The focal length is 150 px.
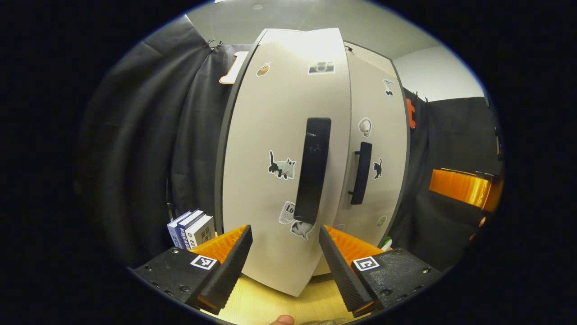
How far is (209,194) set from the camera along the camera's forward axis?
664mm

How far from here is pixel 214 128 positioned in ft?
2.110

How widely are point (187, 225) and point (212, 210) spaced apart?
0.339m

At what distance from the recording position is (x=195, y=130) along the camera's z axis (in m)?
0.610

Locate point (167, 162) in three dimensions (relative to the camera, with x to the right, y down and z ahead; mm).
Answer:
(-583, -12, 522)

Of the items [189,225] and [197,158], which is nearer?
[189,225]

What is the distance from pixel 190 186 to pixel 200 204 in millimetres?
124

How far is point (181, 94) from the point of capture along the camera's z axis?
0.504m

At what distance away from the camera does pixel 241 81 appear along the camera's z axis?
0.283 m

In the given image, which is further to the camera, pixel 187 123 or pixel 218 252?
pixel 187 123

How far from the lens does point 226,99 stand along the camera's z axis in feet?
2.071

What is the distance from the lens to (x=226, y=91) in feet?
2.035

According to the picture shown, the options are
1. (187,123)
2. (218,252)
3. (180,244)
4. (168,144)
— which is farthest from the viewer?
(187,123)

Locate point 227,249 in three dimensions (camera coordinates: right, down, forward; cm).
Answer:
(-4.5, 7.3, 8.5)

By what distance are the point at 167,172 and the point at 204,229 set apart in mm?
383

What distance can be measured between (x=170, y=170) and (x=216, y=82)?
58.8 cm

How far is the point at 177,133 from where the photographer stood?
0.559 meters
